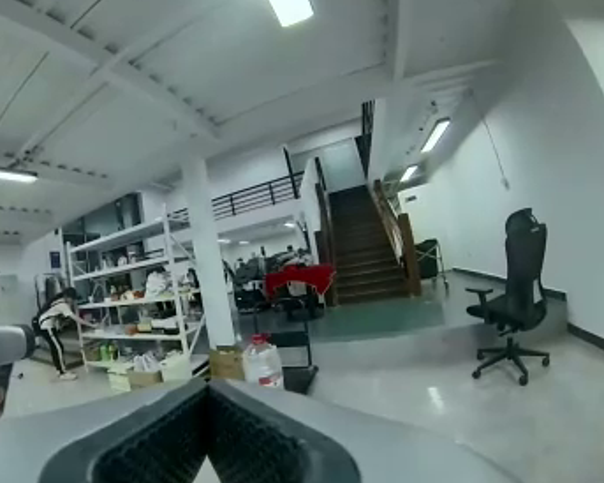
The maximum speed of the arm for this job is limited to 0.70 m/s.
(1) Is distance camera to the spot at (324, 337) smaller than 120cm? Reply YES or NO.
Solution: NO
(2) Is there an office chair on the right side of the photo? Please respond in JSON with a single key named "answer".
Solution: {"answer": "yes"}
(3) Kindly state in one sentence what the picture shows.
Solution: The picture shows a wide-angle view of a workshop-like room with stocked shelves, a staircase, a black office chair and a person bending beside the shelves.
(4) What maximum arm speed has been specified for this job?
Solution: The maximum arm speed specified for this job is 0.70 m/s.
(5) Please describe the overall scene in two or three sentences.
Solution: The photo shows a large indoor space with white walls, a white ceiling and bright ceiling lights. A staircase rises near the centre towards an upper level with dark railings, while white shelves filled with assorted items stand on the left, where a person is bending forward. A black office chair is on the right, and part of a dark gripper is visible at the bottom edge.
